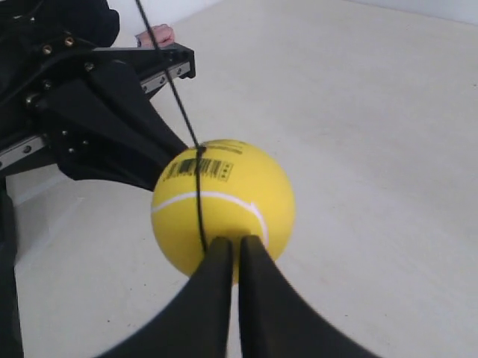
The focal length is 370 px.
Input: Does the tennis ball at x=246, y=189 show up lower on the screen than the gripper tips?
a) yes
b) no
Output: b
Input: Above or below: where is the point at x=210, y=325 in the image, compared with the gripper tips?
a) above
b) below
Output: b
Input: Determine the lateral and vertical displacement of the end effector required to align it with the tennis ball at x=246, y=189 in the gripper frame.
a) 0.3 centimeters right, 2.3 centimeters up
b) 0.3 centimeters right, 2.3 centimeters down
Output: a
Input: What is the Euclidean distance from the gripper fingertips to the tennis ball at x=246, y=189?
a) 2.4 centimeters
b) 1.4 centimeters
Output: a
